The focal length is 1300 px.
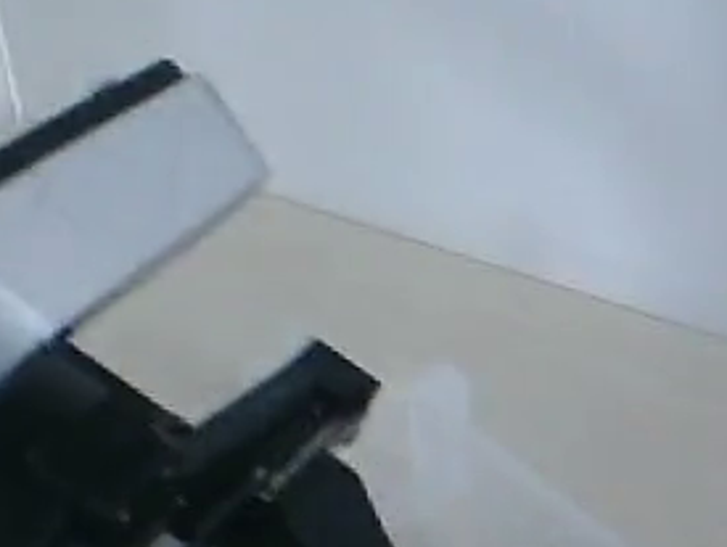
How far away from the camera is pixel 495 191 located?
0.810 metres

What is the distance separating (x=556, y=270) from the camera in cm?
80.2

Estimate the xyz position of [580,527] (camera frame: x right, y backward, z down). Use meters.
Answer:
(0.101, -0.602, 0.119)

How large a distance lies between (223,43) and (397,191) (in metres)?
0.167

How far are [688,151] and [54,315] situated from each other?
1.804ft

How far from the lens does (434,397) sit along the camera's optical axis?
615mm

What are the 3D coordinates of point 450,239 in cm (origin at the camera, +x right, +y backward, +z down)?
(5.7, -85.3, -2.3)

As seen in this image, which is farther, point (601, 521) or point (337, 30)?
point (337, 30)

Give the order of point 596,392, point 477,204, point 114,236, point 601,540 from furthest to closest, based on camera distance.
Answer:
point 477,204
point 596,392
point 601,540
point 114,236

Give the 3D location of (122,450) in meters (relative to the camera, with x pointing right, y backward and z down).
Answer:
(-0.041, -0.227, 0.030)

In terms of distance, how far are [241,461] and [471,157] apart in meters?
0.588

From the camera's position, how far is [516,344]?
762 mm

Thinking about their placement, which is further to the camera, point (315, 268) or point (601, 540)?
point (315, 268)

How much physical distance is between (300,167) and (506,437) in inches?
12.39

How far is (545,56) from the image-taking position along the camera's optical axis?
74.2cm

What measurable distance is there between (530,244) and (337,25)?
0.188 meters

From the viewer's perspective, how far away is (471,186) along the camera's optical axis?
82.1cm

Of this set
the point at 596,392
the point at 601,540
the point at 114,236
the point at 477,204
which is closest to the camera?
the point at 114,236

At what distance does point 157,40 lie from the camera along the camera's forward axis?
96.7cm

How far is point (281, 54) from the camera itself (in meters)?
0.886

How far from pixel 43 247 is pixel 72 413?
1.38 inches

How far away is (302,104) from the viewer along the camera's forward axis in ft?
2.930
